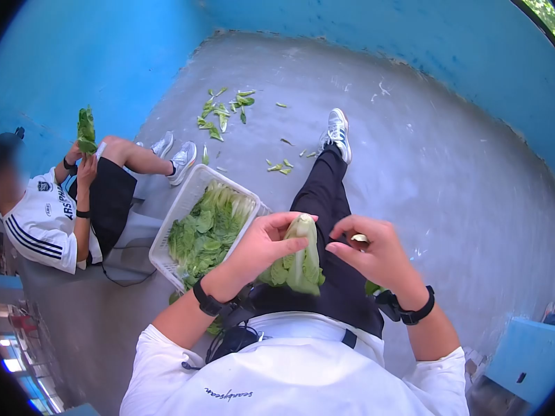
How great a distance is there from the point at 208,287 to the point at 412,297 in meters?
0.31

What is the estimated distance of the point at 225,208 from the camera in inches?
39.14

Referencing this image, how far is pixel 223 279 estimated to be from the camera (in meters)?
0.30

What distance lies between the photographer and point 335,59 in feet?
4.18

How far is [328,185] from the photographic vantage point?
79.7 centimetres

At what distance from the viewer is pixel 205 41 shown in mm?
1467

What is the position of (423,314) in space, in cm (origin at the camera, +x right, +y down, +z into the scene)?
(22.7, 17.3, 24.8)

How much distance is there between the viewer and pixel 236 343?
39.5 cm

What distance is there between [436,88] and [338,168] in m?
1.28

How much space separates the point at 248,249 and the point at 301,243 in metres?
0.07

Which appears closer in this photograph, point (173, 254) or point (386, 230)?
point (386, 230)

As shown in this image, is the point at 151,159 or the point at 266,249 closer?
the point at 266,249

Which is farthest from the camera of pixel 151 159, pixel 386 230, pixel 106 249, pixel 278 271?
pixel 151 159

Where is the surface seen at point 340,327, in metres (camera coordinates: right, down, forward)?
(0.135, 0.265, 0.404)

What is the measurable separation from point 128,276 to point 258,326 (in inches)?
36.95

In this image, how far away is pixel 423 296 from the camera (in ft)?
0.81

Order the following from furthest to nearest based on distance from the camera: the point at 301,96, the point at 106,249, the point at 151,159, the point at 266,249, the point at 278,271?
1. the point at 301,96
2. the point at 151,159
3. the point at 106,249
4. the point at 278,271
5. the point at 266,249

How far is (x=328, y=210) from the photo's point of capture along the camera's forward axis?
70.1 cm

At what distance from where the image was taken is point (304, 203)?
68.0 cm

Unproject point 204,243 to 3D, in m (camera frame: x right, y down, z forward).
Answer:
(-0.324, 0.161, 0.910)

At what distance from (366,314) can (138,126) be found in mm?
1881

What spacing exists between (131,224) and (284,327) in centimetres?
84.6

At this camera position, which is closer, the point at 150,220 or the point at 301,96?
the point at 150,220
